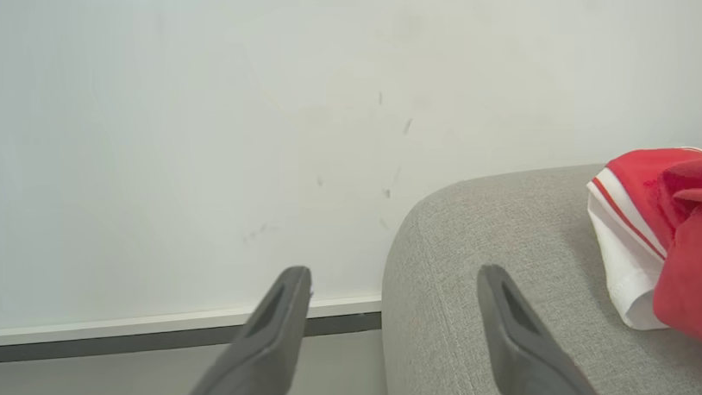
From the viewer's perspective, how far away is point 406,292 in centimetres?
34.0

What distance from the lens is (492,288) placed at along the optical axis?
0.090m

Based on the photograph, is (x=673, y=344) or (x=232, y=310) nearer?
(x=673, y=344)

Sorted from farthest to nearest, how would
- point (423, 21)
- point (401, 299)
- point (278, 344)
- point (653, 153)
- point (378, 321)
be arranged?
point (378, 321) > point (423, 21) > point (401, 299) > point (653, 153) > point (278, 344)

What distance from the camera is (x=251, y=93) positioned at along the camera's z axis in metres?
0.536

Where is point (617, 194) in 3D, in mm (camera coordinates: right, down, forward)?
(159, -4, 232)

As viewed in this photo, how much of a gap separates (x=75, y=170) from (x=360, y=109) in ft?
1.226

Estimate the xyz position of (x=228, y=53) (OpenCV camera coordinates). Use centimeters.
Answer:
(-13.5, -15.9, 51.9)

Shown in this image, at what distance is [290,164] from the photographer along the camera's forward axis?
0.569m

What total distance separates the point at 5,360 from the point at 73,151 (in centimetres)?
42.6

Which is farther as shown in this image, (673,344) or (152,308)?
(152,308)

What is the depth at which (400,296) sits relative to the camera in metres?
0.351

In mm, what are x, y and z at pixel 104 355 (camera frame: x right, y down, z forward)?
(-412, 265, 708)

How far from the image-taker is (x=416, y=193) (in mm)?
578

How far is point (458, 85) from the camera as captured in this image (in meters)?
0.520

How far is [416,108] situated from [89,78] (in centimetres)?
38.0

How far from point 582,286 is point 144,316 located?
2.165 feet

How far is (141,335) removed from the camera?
2.262 ft

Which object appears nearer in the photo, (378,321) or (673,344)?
(673,344)

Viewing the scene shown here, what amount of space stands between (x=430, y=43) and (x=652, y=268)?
0.378 metres

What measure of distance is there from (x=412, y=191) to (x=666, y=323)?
41.3 centimetres

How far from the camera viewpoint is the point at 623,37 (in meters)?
0.487

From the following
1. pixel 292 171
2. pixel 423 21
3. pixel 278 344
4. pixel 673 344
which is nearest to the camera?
pixel 278 344
